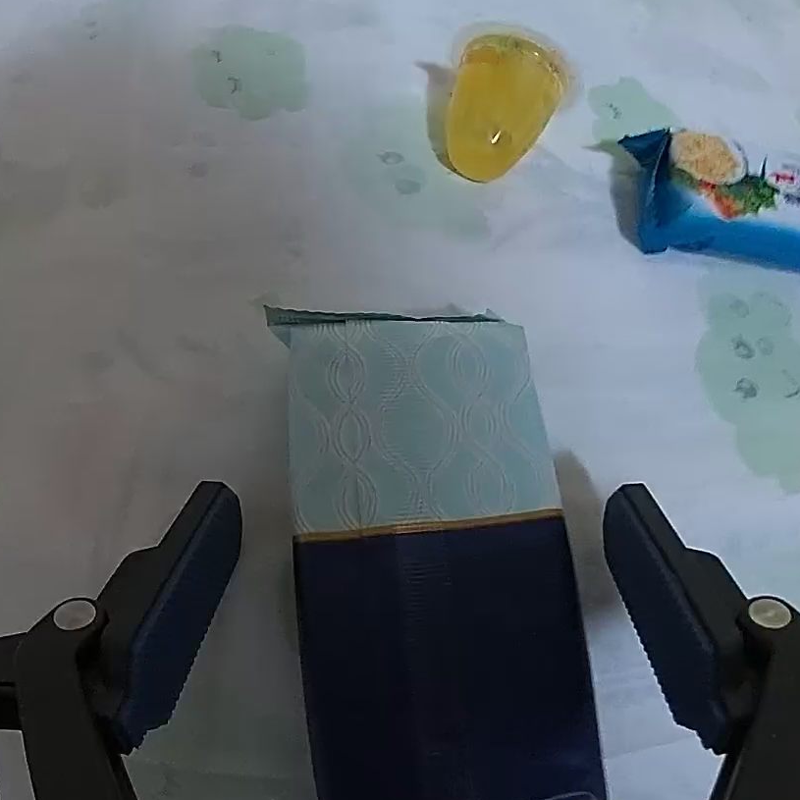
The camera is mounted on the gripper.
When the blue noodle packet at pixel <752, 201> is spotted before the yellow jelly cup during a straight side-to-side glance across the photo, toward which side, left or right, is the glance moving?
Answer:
left
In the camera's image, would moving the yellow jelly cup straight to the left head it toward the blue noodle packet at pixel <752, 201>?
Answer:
no
